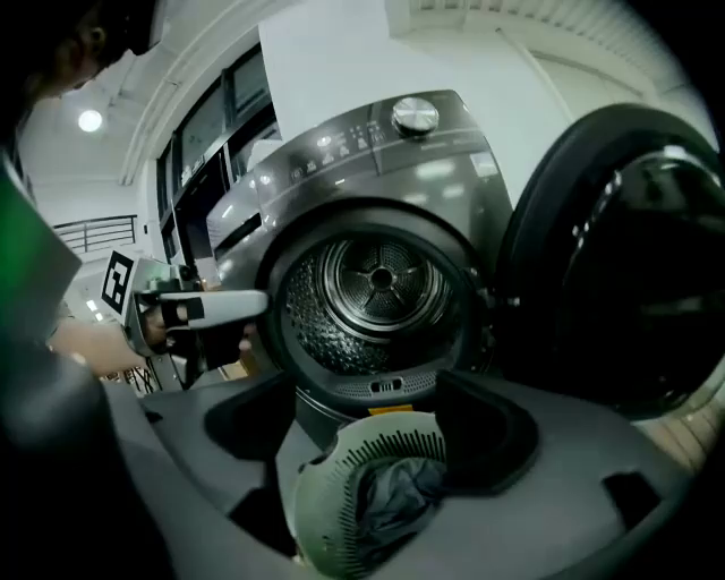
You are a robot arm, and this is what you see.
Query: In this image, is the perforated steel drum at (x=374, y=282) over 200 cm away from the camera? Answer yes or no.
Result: No
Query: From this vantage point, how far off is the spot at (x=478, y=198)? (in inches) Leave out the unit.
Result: 7.7
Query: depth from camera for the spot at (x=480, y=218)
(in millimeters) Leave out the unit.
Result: 200
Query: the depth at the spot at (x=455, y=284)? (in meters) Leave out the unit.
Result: 0.247
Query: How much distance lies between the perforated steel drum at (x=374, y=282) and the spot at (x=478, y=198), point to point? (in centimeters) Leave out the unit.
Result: 56.8
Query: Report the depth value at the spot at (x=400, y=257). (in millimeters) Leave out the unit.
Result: 695
